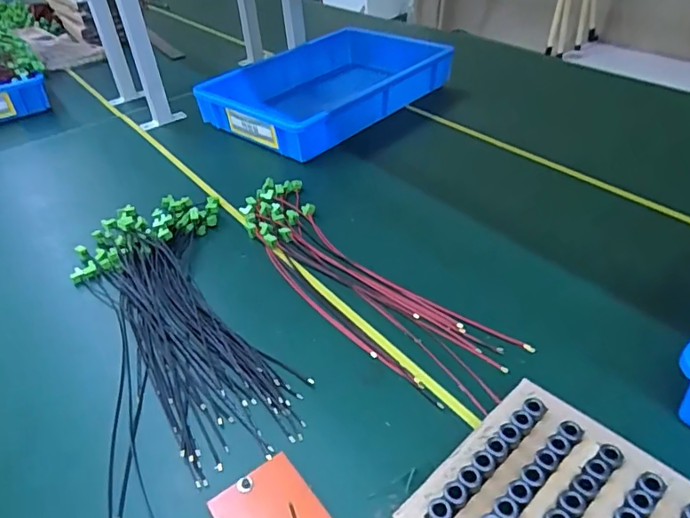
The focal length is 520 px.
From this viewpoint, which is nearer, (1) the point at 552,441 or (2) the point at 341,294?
(1) the point at 552,441

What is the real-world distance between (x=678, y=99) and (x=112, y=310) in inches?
43.24

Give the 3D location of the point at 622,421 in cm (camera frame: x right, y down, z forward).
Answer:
(24.8, 14.5, 47.8)

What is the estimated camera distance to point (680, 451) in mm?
451

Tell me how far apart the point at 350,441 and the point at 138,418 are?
0.197 meters

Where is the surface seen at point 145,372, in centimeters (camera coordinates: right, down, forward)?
(-20.0, 11.4, 52.2)

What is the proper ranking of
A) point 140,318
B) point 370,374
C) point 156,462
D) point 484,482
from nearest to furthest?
point 484,482, point 156,462, point 370,374, point 140,318

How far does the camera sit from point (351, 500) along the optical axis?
42.1 centimetres

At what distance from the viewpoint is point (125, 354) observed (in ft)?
1.764

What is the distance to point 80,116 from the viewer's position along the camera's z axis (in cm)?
98.4

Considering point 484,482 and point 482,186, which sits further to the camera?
point 482,186

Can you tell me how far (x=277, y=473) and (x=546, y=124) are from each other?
977 mm

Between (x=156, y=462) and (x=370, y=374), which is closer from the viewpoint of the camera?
(x=156, y=462)

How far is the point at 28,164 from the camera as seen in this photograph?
907 mm

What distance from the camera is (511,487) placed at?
39.0 centimetres

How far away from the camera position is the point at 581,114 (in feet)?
3.672

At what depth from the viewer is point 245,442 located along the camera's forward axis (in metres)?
0.461

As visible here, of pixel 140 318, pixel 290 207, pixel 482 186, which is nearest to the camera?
pixel 140 318

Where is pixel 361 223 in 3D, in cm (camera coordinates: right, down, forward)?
(2.3, -4.8, 71.1)

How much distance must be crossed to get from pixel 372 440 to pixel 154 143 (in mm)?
688

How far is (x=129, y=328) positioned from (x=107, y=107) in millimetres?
616

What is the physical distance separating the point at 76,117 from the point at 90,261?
1.570 feet

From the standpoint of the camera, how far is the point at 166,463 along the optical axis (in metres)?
0.445
